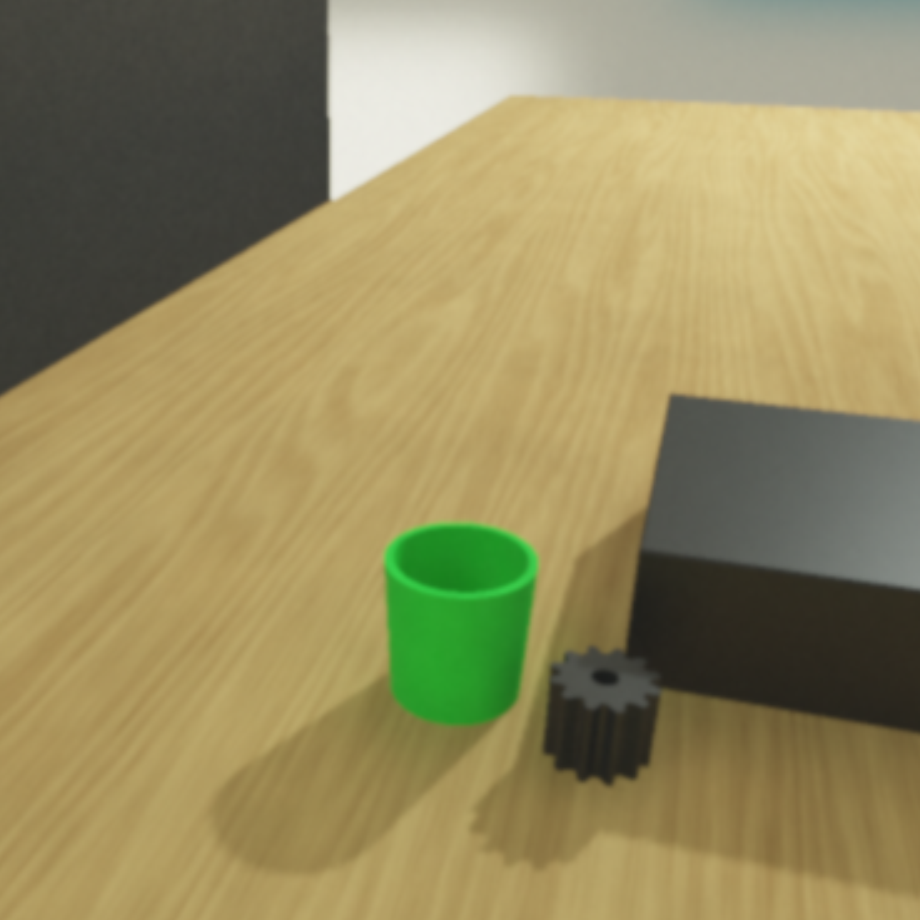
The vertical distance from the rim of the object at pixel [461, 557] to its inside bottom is 4 cm.
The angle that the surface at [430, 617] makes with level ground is 87 deg.
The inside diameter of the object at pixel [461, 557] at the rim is 3 cm.
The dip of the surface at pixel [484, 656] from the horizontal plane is 87 deg.
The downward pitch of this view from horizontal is 24 deg.
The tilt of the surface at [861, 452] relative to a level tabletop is 0 deg.
